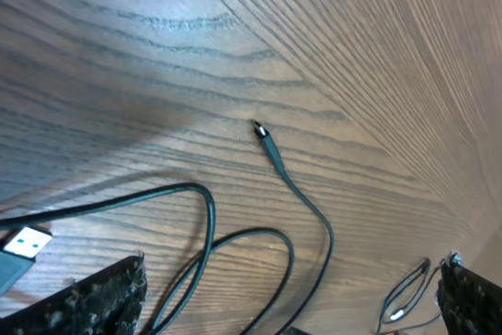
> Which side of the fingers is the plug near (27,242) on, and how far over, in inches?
4.7 inches left
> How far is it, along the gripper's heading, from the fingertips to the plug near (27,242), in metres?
0.034 metres
